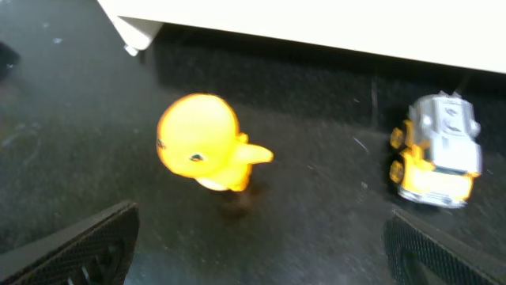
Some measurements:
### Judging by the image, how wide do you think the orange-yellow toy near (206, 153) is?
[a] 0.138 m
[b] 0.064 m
b

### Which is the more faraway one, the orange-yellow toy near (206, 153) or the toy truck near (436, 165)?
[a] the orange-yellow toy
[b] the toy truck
b

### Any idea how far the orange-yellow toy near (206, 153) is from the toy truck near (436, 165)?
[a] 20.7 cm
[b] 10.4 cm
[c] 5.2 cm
a

